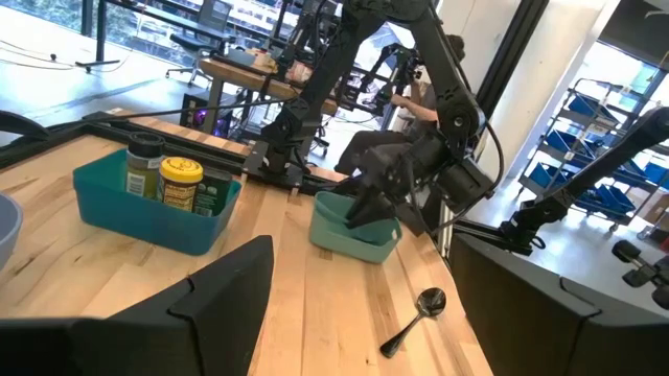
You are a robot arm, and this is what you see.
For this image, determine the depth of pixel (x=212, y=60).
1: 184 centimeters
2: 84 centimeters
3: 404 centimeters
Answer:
1
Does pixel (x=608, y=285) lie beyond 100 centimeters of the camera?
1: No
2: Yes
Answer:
2
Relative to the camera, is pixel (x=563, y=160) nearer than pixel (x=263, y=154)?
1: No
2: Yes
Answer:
1
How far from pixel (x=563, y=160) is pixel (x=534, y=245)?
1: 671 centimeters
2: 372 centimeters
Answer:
2
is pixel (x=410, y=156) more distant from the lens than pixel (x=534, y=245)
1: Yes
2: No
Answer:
2
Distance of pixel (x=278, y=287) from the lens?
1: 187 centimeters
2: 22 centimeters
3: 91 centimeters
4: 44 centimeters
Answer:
4
